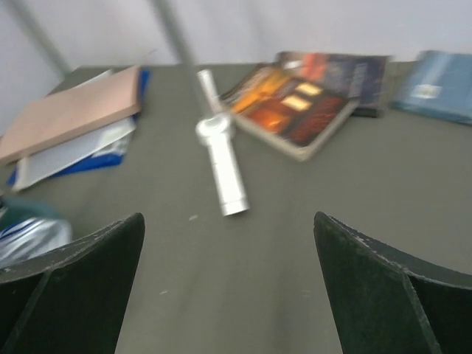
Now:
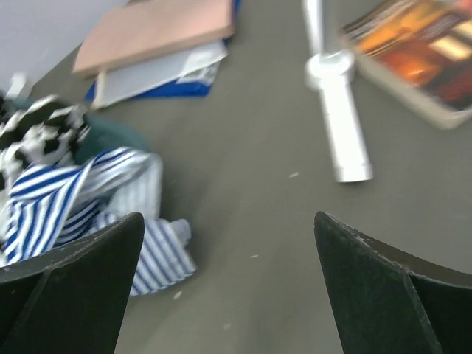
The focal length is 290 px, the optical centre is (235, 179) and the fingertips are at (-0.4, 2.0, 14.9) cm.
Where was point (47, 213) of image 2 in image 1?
out of view
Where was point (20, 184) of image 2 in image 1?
out of view
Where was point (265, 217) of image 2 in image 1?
[171, 257]
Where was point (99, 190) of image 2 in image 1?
[8, 258]
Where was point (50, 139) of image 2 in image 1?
out of view
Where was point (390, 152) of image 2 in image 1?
[263, 185]
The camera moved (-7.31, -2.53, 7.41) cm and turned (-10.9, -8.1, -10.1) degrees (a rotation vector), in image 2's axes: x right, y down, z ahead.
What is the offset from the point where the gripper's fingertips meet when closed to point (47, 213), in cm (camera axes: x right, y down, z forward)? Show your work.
In image 1: out of view, so can't triangulate
Depth by eye ~ 22.2 cm
Right of the camera ~ -14.6 cm
Down from the camera ~ 2.7 cm
From the fingertips = (right, down, depth) - fingertips = (-14.6, 2.7, 22.2) - (-0.4, 2.0, 14.9) = (-14.2, 0.7, 7.3) cm
Between the fingers? no
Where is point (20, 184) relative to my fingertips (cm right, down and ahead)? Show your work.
In image 1: out of view, so can't triangulate
Depth by eye ~ 23.1 cm
Right of the camera ~ -17.4 cm
Down from the camera ~ 0.4 cm
From the fingertips = (right, down, depth) - fingertips = (-17.4, 0.4, 23.1) - (-0.4, 2.0, 14.9) = (-17.0, -1.6, 8.2) cm
Between the fingers? no
